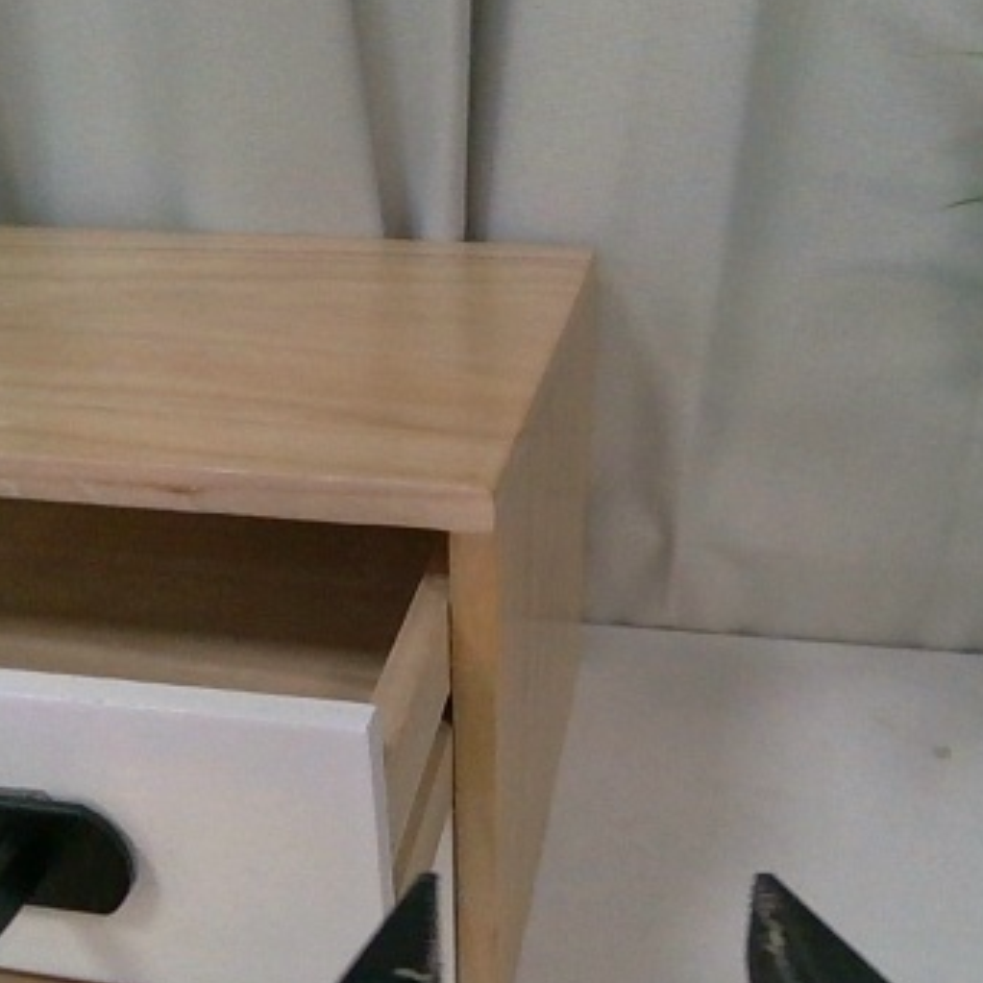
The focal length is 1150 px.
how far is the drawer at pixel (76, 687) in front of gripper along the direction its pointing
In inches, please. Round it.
4 inches.
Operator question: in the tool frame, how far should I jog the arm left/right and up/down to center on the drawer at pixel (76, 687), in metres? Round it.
0.09 metres to the left; 0.05 metres down.
